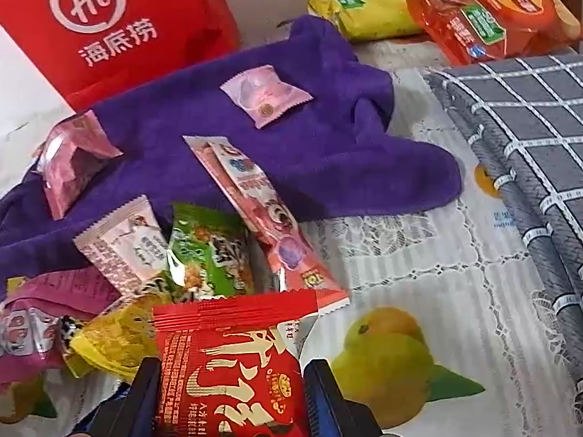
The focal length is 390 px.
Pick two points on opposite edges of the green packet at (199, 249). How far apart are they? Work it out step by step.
Actual size ≈ 4.6 cm
Edge pixels: (168, 253), (247, 245)
Size in pixels = sqrt((247 - 168)^2 + (253 - 245)^2) = 79 px
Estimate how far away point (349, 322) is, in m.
0.196
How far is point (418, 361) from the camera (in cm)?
17.0
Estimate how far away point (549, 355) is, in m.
0.142
